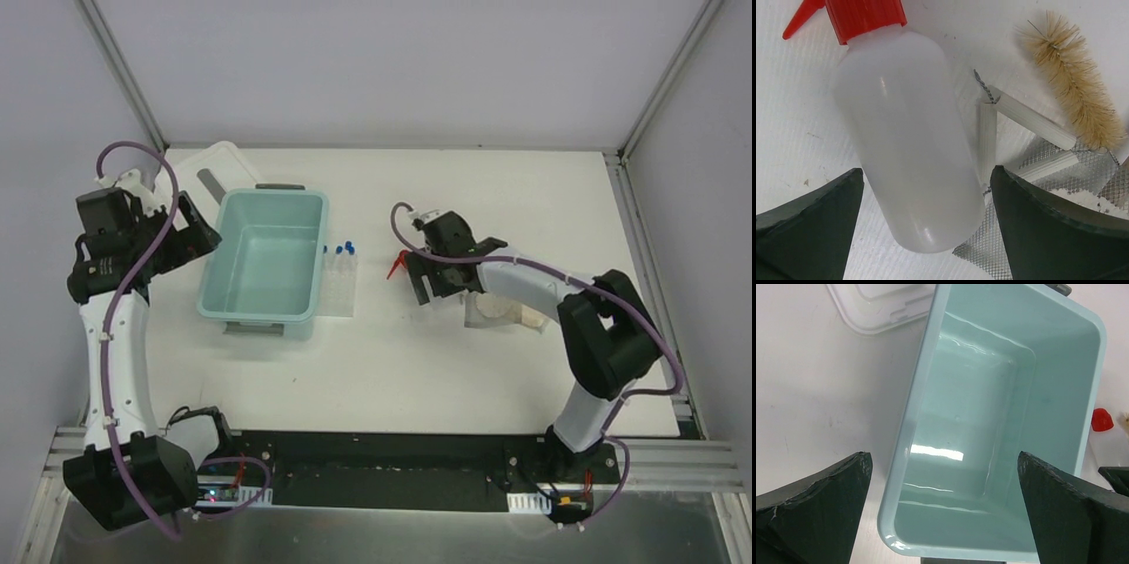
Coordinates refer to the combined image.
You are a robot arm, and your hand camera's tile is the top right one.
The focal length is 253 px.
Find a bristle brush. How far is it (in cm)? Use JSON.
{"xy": [1072, 76], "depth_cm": 14.3}
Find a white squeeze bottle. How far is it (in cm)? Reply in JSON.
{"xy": [908, 129], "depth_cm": 11.6}
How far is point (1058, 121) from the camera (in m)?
0.164
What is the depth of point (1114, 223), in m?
0.067
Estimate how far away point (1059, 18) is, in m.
0.144
